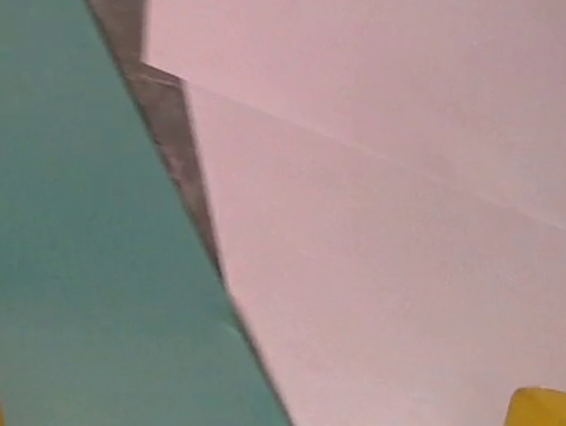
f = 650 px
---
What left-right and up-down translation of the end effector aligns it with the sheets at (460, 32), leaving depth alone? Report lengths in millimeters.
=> 38 to the right / 44 up
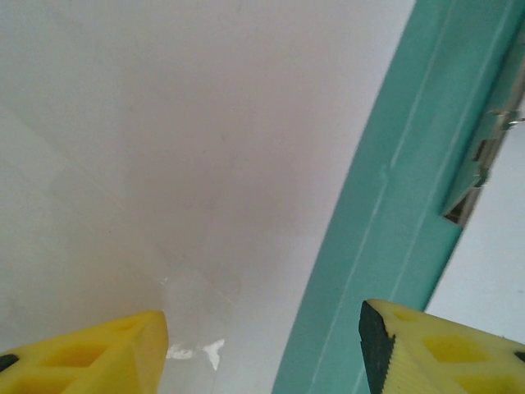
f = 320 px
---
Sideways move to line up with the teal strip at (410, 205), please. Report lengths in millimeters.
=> 56 to the right
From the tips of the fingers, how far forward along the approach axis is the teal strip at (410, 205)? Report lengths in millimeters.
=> 39
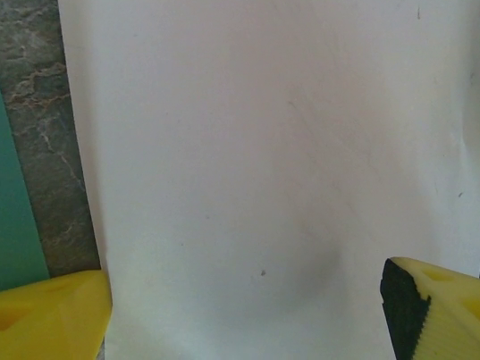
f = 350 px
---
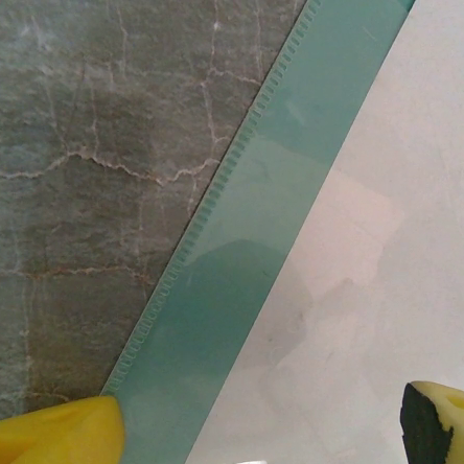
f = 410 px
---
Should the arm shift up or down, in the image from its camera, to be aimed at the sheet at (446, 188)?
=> up
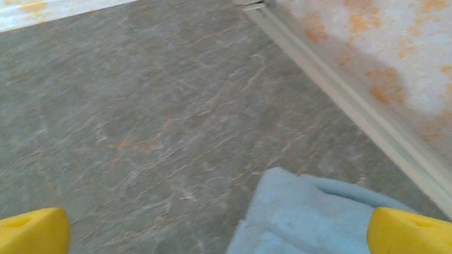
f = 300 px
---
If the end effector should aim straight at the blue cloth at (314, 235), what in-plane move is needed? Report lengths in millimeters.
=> 52 to the right / 58 down
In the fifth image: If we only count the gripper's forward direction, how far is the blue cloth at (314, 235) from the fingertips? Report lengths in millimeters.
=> 46
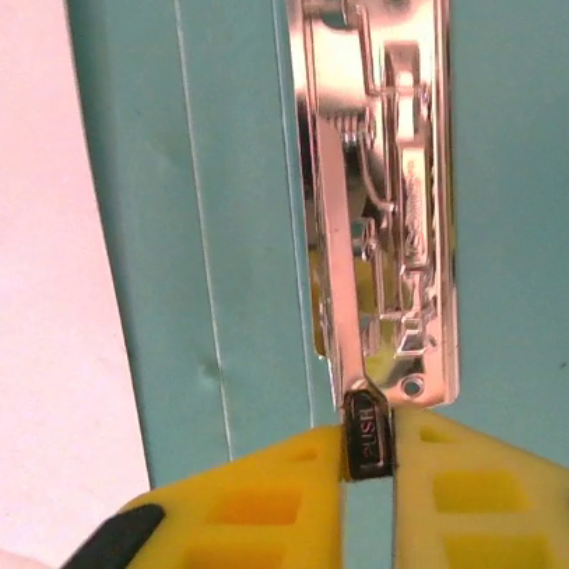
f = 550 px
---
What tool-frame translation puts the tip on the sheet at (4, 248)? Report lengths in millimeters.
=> 79 to the left / 18 up / 35 forward
